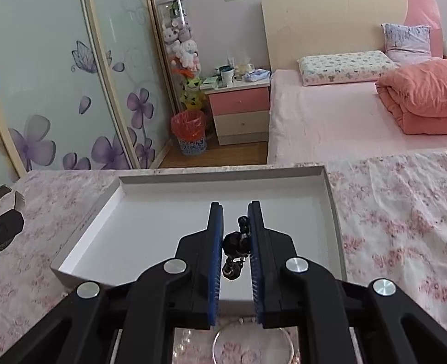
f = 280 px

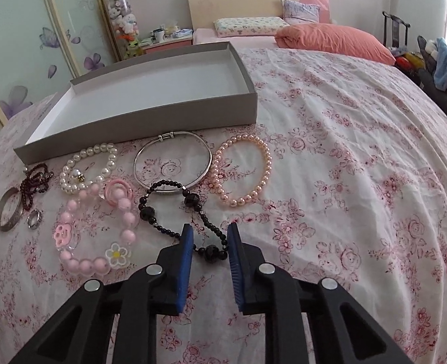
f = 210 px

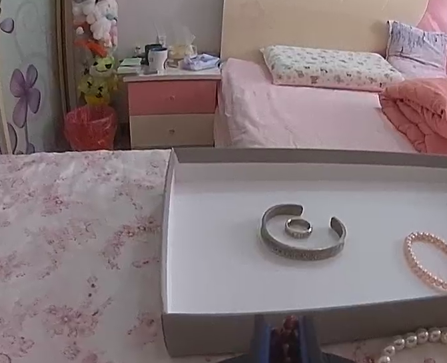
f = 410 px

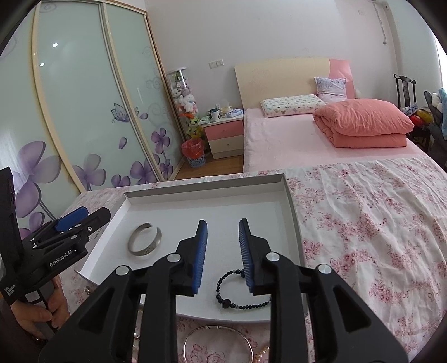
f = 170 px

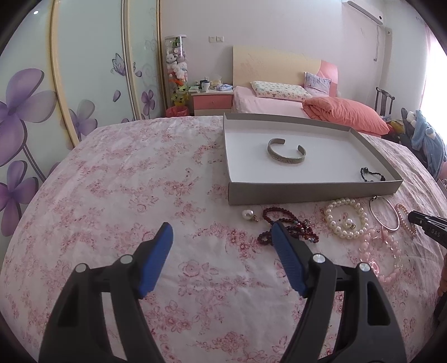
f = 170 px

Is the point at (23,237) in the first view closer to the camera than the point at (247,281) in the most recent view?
No
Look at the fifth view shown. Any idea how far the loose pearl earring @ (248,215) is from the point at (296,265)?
About 11 centimeters
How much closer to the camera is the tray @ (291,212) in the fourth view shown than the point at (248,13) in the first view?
168 centimeters
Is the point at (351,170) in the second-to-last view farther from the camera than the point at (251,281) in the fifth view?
Yes
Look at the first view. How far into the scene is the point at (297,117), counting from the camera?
About 132 centimeters
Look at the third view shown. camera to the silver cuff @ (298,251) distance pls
About 29 centimeters
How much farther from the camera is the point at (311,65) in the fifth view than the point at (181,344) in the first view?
141 centimeters
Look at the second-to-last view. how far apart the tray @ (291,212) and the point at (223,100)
About 205 centimeters
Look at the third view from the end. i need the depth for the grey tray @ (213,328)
About 20 centimeters
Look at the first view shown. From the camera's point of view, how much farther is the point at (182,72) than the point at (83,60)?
About 77 centimeters
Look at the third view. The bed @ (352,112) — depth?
About 155 centimeters
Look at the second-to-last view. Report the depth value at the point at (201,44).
About 157 centimeters
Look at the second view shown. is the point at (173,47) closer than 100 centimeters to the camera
No
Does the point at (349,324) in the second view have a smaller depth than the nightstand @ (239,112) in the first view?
Yes
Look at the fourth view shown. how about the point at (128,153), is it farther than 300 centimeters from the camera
No
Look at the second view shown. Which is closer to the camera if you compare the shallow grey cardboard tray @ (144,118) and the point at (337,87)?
The shallow grey cardboard tray @ (144,118)
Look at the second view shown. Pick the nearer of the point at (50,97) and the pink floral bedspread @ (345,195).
The pink floral bedspread @ (345,195)
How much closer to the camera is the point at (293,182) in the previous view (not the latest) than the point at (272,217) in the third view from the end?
5 centimeters
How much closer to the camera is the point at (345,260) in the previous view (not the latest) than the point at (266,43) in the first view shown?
186 centimeters
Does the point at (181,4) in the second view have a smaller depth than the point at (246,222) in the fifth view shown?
No
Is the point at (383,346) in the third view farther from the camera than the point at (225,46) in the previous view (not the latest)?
No
